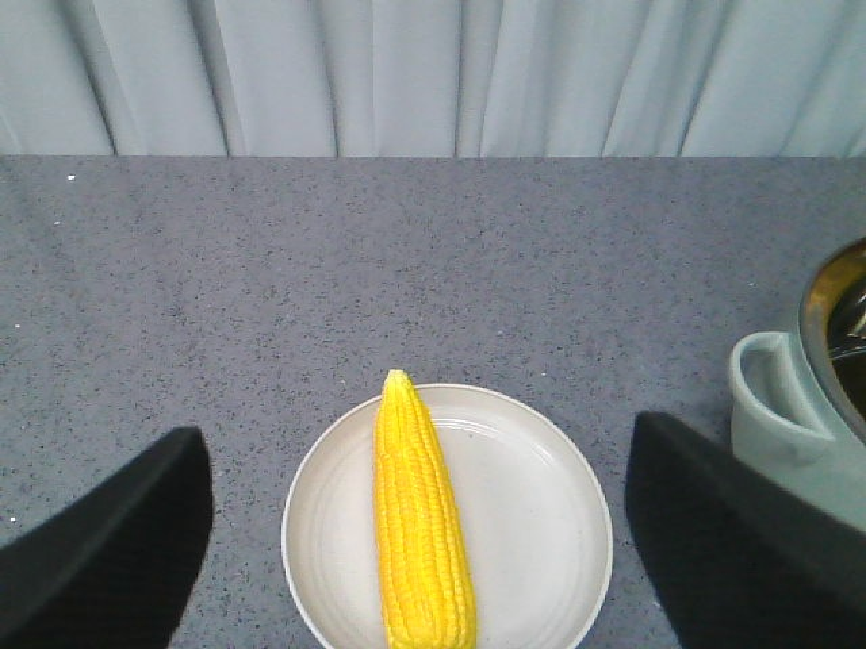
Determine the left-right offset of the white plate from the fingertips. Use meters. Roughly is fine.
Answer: right: 0.08 m
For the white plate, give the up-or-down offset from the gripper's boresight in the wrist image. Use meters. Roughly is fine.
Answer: down: 0.21 m
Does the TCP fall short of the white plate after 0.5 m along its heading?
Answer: no
